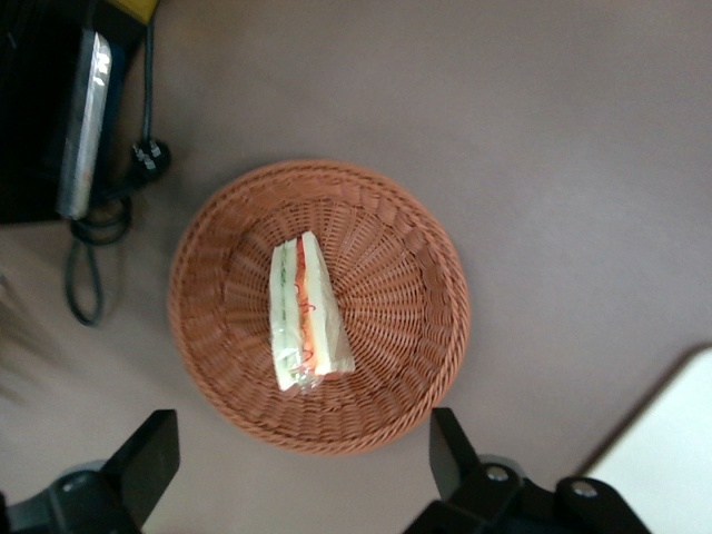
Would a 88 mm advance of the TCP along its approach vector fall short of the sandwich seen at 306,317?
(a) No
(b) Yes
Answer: b
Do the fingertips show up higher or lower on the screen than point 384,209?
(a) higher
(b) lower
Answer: b
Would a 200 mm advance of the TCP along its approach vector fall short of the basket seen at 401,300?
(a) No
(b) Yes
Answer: b
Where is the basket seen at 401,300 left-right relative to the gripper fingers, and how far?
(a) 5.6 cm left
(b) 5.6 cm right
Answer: b
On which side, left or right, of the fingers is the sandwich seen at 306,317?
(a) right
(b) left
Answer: b
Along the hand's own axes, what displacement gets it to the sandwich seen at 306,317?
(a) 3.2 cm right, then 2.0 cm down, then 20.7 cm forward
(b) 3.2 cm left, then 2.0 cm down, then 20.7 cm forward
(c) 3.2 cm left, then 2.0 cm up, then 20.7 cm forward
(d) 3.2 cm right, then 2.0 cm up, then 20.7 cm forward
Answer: b
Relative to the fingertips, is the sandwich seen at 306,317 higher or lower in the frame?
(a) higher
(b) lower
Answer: a
